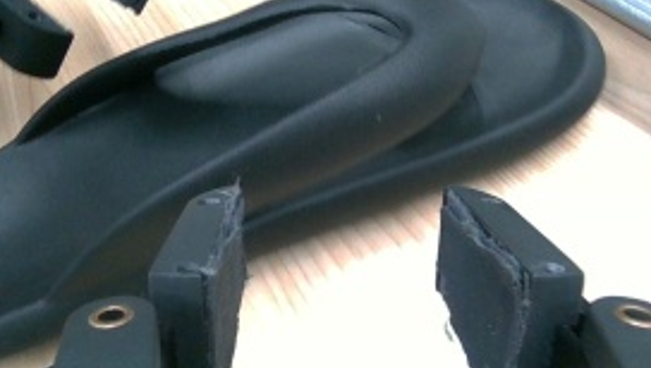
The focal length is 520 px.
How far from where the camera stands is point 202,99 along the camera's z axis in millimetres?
202

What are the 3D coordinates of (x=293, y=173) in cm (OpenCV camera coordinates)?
(-1.0, -0.3, 15.9)

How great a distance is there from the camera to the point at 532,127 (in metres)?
0.187

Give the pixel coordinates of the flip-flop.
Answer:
(190, 154)

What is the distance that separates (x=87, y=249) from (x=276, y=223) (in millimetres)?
59

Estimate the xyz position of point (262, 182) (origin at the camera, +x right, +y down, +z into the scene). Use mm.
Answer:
(-19, 0, 157)

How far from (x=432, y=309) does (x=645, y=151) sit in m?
0.099

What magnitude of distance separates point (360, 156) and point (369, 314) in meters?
0.052

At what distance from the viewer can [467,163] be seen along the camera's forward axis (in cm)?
18.4

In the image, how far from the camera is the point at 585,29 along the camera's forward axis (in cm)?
21.1

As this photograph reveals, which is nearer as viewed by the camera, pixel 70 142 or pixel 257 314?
pixel 257 314

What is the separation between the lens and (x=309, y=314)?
175 millimetres

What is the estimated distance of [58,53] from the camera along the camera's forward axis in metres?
0.162

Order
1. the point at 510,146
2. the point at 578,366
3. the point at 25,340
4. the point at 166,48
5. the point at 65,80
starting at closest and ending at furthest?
the point at 578,366 → the point at 25,340 → the point at 510,146 → the point at 166,48 → the point at 65,80

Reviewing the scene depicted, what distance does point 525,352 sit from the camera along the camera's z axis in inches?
2.96

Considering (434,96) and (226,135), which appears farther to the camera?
(226,135)

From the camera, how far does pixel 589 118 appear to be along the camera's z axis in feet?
0.676

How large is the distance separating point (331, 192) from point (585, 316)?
0.350 feet
